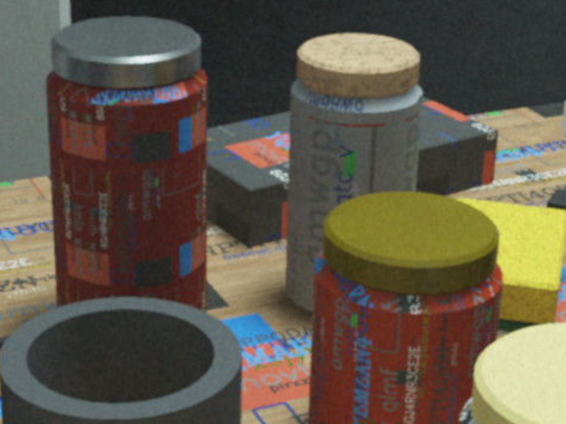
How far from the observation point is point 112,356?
0.60 meters

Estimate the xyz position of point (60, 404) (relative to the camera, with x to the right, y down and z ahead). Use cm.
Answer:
(-8.4, 7.3, 51.7)

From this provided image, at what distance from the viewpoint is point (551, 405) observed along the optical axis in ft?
1.24

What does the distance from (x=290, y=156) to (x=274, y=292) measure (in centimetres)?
8.2

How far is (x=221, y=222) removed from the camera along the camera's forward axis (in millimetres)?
777

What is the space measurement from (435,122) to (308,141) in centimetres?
21.6

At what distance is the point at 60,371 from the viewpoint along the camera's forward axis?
0.58 meters

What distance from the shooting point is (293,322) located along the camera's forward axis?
68.0 centimetres

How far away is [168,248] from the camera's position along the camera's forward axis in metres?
0.62

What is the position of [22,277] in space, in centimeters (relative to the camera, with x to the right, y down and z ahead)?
(-13.7, 3.4, 71.8)

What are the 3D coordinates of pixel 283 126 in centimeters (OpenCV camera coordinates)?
(0.0, -5.2, 83.3)

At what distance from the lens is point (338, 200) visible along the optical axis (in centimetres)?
64.9

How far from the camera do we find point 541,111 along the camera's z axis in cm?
97.4

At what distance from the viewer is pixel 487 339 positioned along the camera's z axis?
0.54 metres

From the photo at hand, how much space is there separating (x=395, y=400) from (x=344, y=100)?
0.16m
